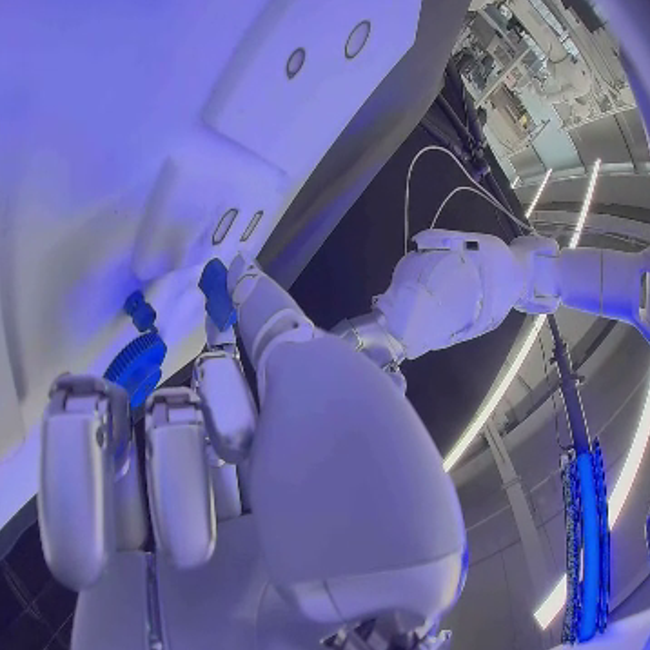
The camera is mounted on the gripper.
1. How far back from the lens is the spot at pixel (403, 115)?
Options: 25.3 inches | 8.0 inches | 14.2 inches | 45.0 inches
14.2 inches
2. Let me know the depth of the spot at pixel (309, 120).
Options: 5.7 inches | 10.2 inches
5.7 inches
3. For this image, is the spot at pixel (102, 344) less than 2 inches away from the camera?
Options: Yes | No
No
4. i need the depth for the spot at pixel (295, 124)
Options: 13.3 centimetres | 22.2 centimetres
13.3 centimetres
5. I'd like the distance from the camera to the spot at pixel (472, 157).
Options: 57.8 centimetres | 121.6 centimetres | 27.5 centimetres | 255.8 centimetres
57.8 centimetres
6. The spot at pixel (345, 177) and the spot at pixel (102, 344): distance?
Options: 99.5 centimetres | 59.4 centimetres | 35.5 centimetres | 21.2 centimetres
35.5 centimetres
